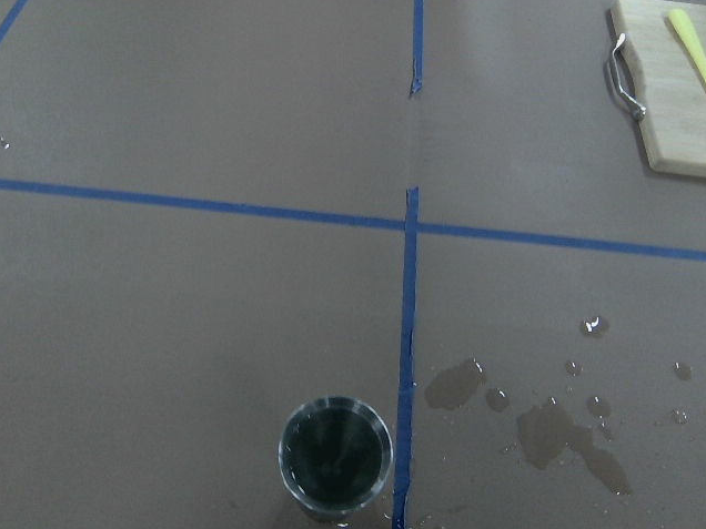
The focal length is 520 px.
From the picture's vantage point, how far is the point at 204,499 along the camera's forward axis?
30.9 centimetres

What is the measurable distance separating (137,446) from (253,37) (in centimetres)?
39.2

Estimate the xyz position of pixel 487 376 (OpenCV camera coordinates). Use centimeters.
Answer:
(9.3, 7.8, 35.7)

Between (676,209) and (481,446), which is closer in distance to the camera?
(481,446)

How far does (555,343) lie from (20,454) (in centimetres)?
36.0

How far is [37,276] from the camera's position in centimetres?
37.4

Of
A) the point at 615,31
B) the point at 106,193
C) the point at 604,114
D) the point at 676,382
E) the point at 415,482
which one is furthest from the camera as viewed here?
the point at 615,31

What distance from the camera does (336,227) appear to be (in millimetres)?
410

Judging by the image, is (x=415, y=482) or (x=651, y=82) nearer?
(x=415, y=482)

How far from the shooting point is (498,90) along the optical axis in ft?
1.63

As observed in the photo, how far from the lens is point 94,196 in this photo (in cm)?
41.1

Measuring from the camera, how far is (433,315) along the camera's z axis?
0.38 m

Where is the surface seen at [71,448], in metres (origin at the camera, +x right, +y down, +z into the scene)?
(-0.175, 0.114, 0.319)

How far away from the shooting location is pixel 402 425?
338mm

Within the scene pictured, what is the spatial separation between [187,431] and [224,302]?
0.09 meters

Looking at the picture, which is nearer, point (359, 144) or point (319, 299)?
point (319, 299)

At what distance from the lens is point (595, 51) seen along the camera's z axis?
1.754ft

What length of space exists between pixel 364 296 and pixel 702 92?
15.31 inches

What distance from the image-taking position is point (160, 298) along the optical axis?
37.1 cm

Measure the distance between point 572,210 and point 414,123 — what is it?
157mm

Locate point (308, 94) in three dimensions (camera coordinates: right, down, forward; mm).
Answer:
(-42, -158, 480)

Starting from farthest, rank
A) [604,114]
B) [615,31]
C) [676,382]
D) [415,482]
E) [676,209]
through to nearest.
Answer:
[615,31]
[604,114]
[676,209]
[676,382]
[415,482]

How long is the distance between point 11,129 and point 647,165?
0.56m
